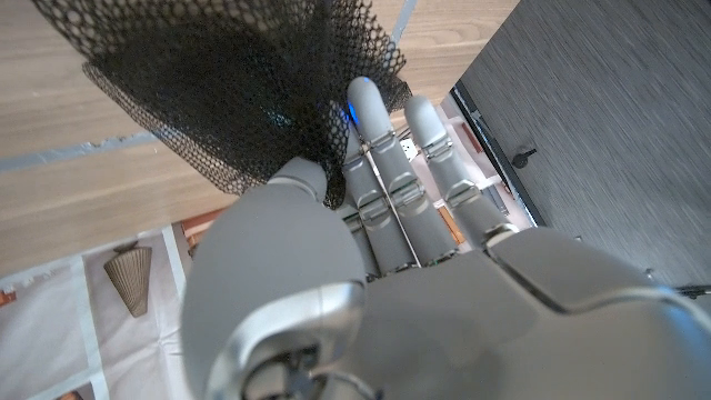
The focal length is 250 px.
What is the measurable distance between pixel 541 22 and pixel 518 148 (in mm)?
621

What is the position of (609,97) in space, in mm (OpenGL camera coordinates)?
(1224, 475, -1167)

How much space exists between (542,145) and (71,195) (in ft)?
6.290

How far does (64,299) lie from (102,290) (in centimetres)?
5.5

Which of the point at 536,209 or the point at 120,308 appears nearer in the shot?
the point at 120,308

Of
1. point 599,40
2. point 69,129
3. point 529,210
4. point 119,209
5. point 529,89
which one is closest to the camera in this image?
point 69,129

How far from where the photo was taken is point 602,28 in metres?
1.123

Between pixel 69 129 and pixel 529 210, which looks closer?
pixel 69 129

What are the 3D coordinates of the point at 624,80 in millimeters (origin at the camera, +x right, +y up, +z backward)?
(1232, 520, -1109)

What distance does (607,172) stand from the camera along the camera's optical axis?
49.16 inches

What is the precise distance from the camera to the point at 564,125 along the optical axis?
1343 millimetres

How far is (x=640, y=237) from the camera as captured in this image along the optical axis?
1211 millimetres

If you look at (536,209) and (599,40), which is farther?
(536,209)

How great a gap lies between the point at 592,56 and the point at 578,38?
10.7 centimetres

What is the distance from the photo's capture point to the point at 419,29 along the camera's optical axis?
0.348 metres

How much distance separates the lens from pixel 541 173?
4.975ft

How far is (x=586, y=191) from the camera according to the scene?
1345 millimetres

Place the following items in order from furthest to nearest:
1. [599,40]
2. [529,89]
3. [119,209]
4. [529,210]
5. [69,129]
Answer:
[529,210] > [529,89] > [599,40] > [119,209] > [69,129]

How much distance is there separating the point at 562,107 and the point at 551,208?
0.545m

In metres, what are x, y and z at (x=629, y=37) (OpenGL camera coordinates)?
(1.199, 0.669, -1.062)

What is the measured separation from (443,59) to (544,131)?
55.04 inches

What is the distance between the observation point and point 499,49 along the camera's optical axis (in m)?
1.521

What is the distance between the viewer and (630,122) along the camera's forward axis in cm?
113.1
